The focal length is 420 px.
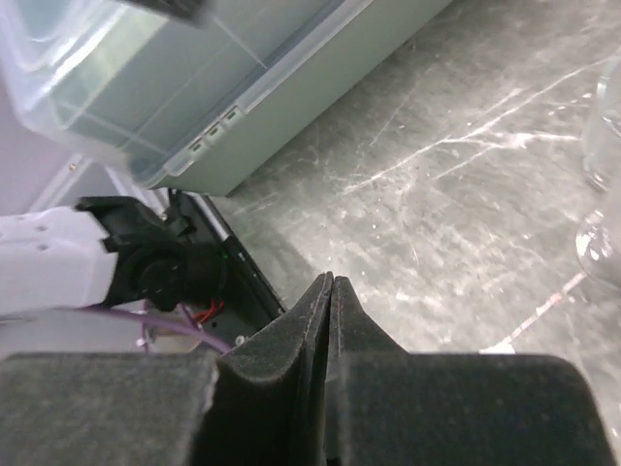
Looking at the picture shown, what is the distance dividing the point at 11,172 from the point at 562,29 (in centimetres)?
66.2

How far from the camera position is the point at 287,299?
1.385 feet

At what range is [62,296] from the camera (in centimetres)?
31.0

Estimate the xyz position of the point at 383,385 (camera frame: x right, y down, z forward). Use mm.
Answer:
(6, 12, 32)

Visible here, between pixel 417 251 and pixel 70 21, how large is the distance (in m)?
0.309

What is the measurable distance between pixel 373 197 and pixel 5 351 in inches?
21.69

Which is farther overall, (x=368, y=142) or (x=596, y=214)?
(x=368, y=142)

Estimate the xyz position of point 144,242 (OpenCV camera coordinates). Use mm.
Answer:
(-128, 7, 337)

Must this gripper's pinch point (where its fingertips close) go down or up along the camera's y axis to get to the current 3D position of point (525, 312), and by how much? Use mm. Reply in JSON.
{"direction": "down", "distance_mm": 45}

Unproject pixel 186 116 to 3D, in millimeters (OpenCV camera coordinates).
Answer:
(-98, -93, 344)

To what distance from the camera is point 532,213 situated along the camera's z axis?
0.330 m

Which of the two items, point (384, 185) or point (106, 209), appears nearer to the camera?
point (106, 209)

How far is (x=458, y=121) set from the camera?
0.371 m

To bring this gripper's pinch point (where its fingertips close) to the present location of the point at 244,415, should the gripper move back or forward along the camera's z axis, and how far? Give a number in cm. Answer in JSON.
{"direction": "back", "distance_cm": 10.5}

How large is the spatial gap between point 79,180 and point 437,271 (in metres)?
0.497

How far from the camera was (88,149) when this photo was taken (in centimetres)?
33.4

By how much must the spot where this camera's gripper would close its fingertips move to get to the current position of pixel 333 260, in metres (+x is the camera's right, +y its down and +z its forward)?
(0.015, 0.009, 0.257)

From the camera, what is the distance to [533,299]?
12.60 inches

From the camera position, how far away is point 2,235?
0.288 meters

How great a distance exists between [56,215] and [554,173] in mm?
387

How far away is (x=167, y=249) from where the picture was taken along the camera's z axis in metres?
0.358

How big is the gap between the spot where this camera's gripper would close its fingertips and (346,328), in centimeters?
5.6

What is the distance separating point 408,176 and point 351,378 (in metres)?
0.369

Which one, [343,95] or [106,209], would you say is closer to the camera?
[106,209]

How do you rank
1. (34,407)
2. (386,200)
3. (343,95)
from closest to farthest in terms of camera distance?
(34,407) < (386,200) < (343,95)

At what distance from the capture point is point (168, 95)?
323mm

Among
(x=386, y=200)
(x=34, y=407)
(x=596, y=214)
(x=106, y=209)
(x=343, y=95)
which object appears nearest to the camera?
(x=34, y=407)
